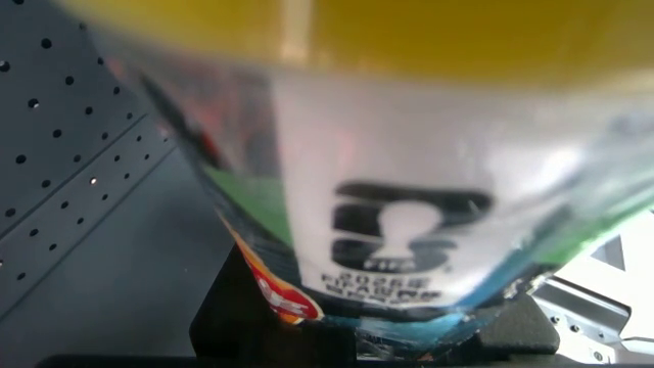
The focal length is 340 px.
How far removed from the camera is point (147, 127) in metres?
0.27

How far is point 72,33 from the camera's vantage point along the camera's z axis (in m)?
0.18

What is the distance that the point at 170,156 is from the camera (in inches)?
12.30

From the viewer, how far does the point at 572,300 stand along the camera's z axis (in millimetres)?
332

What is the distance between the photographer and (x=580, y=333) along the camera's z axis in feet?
1.07
